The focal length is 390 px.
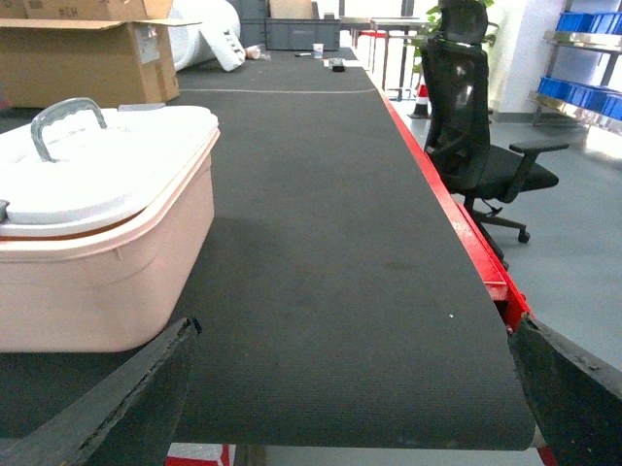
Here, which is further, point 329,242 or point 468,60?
point 468,60

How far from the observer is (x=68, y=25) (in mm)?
1007

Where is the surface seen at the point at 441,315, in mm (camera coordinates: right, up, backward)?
(136, -80, -422)

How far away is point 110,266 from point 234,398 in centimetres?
15.5

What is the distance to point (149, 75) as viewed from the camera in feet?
3.896

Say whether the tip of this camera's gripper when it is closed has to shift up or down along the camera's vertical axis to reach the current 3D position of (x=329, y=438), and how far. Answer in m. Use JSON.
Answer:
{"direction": "down", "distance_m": 0.147}

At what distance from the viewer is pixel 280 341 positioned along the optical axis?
389 mm

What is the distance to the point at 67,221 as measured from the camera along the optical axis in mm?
280

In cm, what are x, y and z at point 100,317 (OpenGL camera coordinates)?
(-18.0, -6.4, -32.3)

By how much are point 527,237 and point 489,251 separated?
169.5 cm

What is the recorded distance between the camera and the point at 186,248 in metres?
0.430

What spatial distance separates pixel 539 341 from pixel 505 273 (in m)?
0.473

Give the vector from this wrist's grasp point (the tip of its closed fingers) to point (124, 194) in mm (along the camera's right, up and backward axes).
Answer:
(-157, 59, -198)

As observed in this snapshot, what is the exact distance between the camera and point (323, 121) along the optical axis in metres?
1.099

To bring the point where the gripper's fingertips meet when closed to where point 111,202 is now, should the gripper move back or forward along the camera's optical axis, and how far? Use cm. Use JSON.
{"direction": "forward", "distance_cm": 19.1}

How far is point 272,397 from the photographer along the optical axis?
0.345m

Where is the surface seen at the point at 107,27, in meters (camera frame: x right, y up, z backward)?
(-0.535, 0.550, -0.989)

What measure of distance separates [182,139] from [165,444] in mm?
386

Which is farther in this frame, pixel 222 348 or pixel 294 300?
pixel 294 300

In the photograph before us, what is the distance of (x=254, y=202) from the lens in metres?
0.657

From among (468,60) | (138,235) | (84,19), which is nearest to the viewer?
(138,235)

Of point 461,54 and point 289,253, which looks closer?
point 289,253

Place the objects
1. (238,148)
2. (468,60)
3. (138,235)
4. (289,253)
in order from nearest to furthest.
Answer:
1. (138,235)
2. (289,253)
3. (238,148)
4. (468,60)

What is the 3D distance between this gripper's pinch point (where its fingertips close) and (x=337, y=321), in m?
0.317

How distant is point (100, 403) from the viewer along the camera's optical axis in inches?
2.81

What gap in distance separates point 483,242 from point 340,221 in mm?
213

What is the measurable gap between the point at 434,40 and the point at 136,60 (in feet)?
3.654
